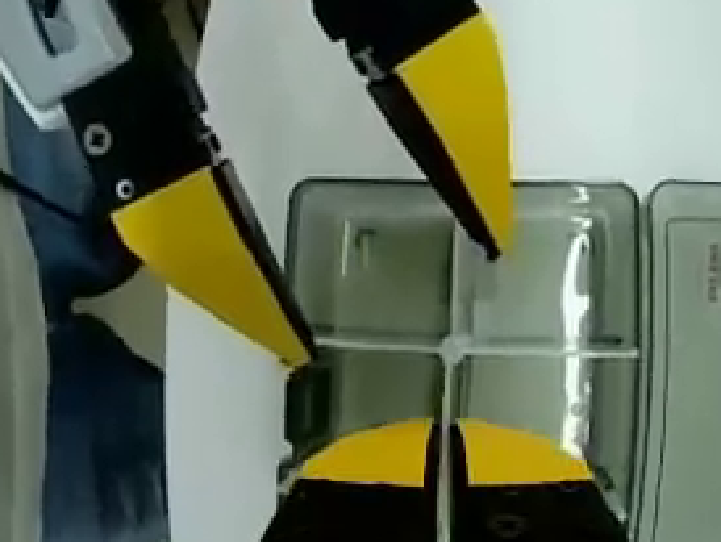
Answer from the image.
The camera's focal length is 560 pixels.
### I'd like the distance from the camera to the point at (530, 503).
Roughly 0.08 metres.

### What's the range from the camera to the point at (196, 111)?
Roughly 0.09 metres.

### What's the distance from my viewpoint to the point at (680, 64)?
Roughly 0.20 metres.

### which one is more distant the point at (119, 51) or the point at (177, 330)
The point at (177, 330).

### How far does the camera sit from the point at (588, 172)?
Roughly 0.21 metres.

